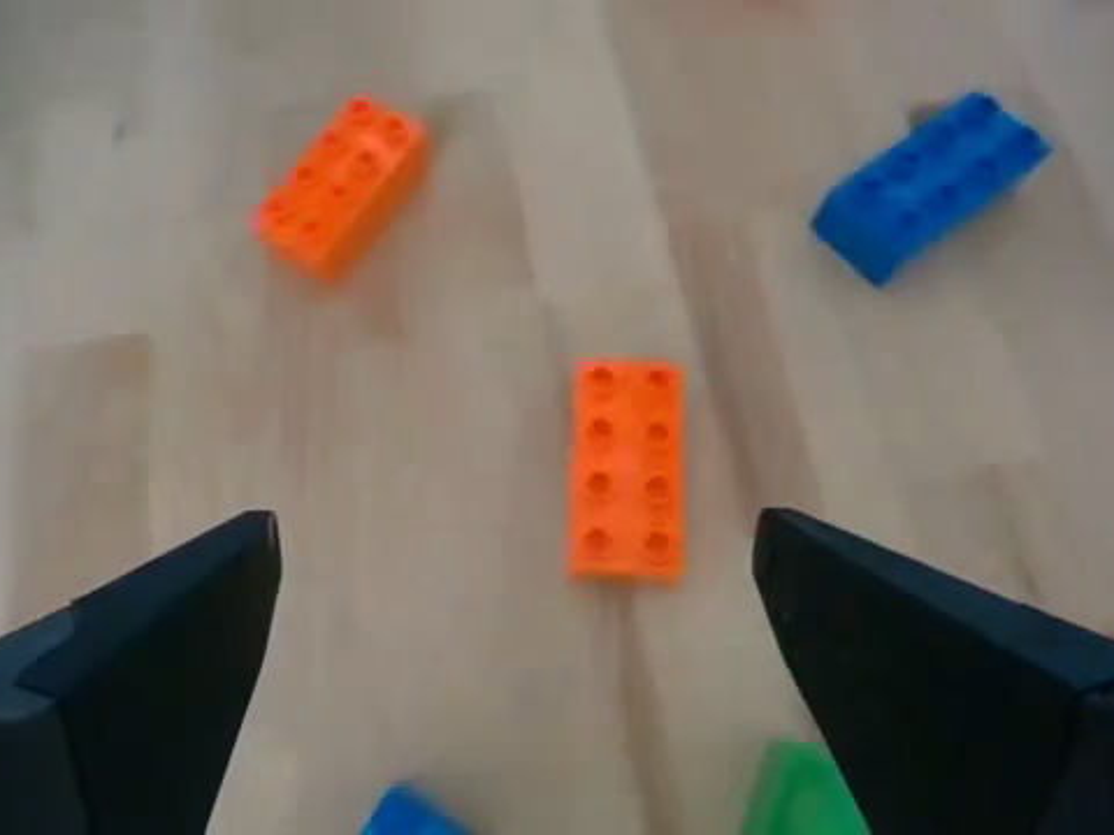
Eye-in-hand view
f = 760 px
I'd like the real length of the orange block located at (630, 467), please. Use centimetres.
6.4 cm
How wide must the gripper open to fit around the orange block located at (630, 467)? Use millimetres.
32 mm
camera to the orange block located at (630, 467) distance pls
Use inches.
8.5 in
